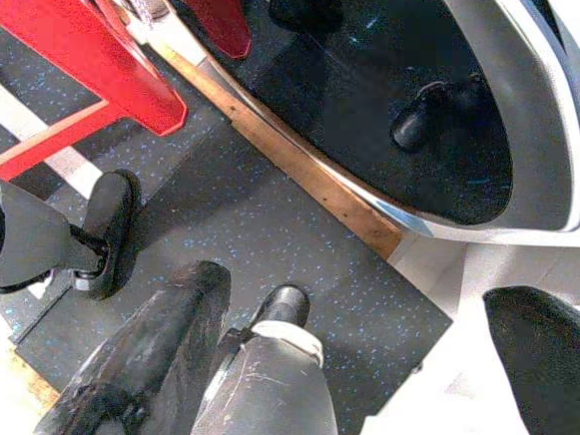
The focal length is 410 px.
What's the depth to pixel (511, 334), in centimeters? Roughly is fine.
Its depth is about 9 centimeters.
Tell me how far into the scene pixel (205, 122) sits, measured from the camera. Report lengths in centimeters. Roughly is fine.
Looks like 62 centimeters.
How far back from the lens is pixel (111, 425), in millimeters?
That's 53 millimeters.
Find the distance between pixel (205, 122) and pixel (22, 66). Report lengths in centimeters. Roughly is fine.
Around 29 centimeters.
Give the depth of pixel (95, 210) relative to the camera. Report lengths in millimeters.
Depth: 587 millimeters.
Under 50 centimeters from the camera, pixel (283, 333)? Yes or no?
yes
